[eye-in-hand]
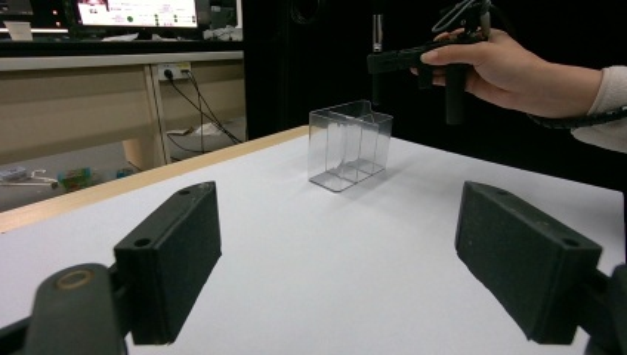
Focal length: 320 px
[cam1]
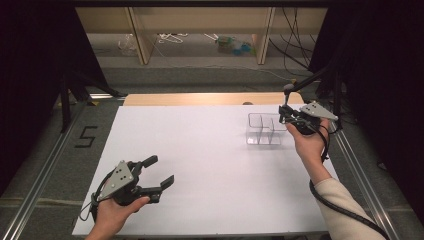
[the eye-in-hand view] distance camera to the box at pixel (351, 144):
42.7 cm.
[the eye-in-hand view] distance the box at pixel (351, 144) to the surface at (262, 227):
16.0 cm.
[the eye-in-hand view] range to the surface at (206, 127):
200.0 cm.
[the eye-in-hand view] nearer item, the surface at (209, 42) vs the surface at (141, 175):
The surface at (141, 175).
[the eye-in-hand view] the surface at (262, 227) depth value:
36.4 cm.
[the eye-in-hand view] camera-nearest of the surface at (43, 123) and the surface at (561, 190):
The surface at (561, 190).
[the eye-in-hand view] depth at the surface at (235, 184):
45.7 cm.
